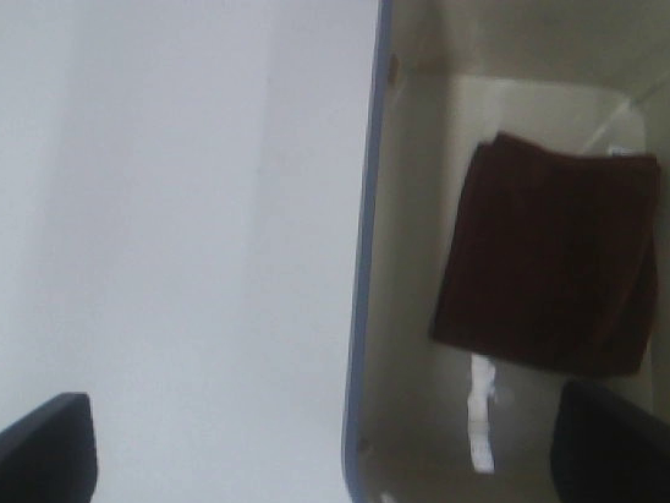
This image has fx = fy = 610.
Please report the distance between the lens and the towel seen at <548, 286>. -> 45.7 cm.
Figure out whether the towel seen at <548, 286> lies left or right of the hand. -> Right.
